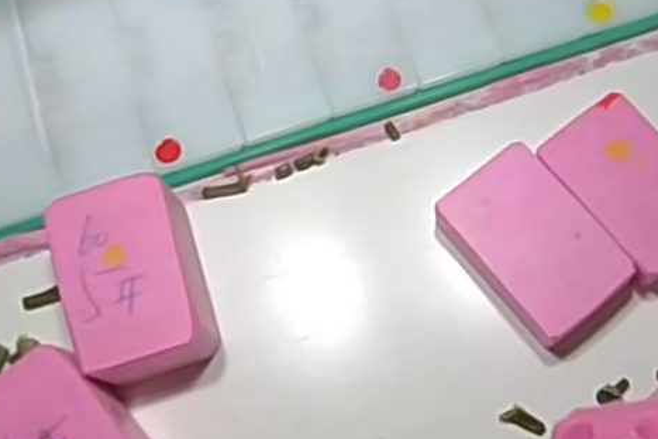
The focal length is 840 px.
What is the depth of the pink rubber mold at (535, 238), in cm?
33.0
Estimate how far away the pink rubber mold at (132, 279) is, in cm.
32.2
